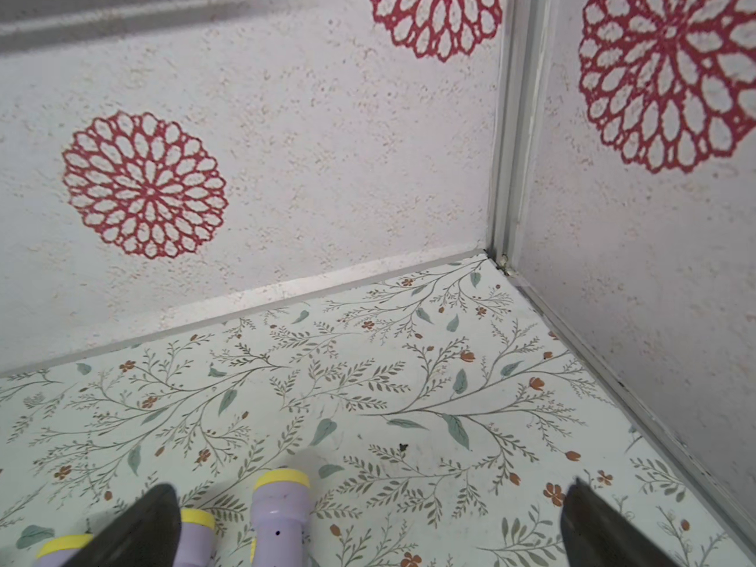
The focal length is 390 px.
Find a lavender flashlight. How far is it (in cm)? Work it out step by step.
Pixel: (281, 491)
Edge pixels: (255, 555), (303, 557)
Size in the image = sqrt((303 - 255)^2 + (557 - 555)^2) = 48 px
Real size ≈ 3.4 cm
Distance from the camera = focal length * real size / size in the image = 390 * 3.4 / 48 = 27.6 cm
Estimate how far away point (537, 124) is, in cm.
48.9
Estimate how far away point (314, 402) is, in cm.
41.3
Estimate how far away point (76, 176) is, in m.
0.433
